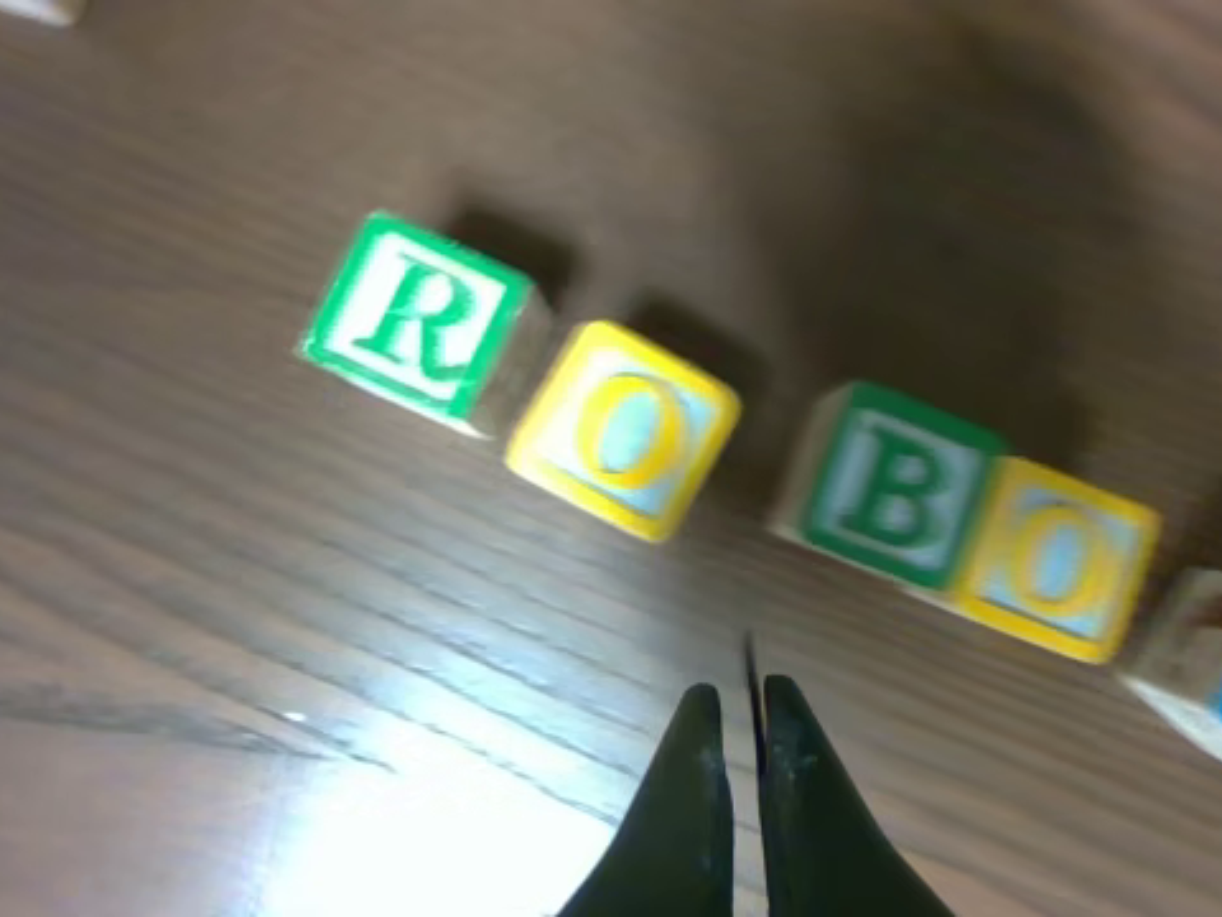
Would you mind estimating how wide the yellow cube at pixel (1050, 582) is?
1.2 inches

Say how far the yellow cube at pixel (1050, 582) is from the block at pixel (632, 416).
3.1 inches

Check whether the width of the block at pixel (632, 416) is under 3 inches.
Yep

What is the depth value of the block at pixel (632, 416)?
5.6 inches

